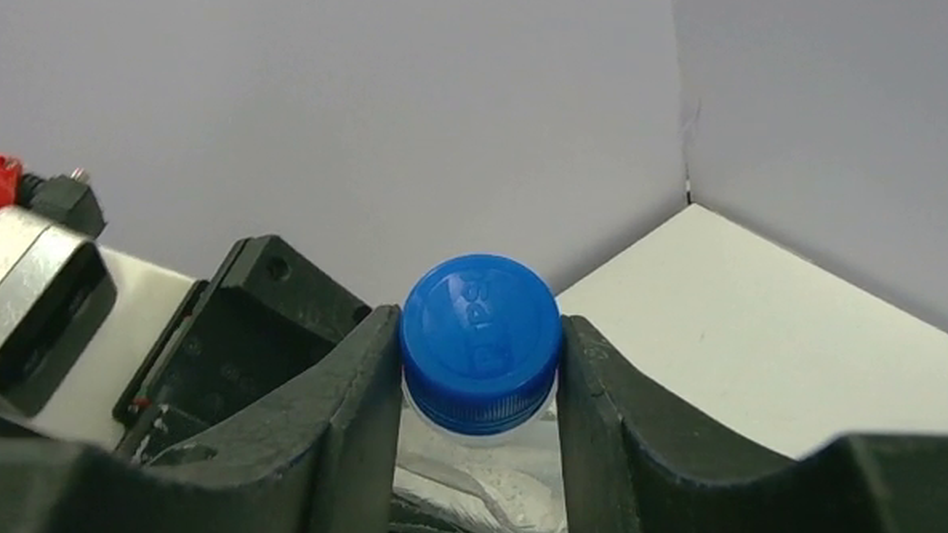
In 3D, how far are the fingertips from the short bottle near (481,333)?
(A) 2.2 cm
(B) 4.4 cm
(A)

